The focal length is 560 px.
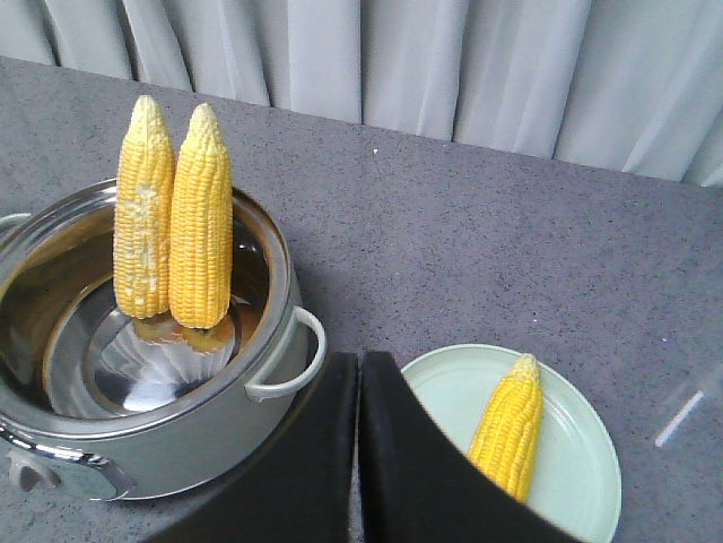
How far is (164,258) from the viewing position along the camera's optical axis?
458mm

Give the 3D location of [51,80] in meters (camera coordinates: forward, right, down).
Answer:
(0.810, -0.444, -0.251)

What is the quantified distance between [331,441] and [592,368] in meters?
0.489

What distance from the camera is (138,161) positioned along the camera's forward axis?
0.434 m

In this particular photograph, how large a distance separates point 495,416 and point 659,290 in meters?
0.254

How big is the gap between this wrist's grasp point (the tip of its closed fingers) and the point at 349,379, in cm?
2.1

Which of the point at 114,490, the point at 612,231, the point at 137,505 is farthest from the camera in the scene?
the point at 612,231

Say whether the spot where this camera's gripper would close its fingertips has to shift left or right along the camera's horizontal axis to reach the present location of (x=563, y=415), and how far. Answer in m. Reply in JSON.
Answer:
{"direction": "right", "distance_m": 0.169}

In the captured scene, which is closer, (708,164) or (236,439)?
(236,439)

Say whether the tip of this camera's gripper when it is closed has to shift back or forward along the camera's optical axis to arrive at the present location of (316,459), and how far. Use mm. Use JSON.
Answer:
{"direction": "back", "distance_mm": 45}

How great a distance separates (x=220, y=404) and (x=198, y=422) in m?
0.018

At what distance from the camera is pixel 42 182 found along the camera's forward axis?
674 mm

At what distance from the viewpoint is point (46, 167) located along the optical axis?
69.2cm

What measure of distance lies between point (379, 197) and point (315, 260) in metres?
0.119

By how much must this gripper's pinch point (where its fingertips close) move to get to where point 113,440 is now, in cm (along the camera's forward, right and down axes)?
(22.6, -15.2, 8.5)

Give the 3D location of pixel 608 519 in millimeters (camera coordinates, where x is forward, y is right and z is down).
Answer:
(406, 180, 192)

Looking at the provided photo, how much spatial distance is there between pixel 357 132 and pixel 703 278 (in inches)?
17.00

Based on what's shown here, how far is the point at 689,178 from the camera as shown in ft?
2.197

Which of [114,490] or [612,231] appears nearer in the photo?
[114,490]

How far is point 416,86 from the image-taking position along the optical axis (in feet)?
2.277

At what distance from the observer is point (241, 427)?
0.399 m

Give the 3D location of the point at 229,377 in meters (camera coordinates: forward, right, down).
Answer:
(0.369, -0.085, 0.081)

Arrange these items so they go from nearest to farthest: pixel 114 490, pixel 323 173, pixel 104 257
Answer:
pixel 114 490, pixel 104 257, pixel 323 173

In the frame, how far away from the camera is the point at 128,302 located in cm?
46.2

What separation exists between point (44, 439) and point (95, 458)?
0.106ft

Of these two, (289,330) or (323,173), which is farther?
(323,173)

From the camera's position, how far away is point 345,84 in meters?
0.706
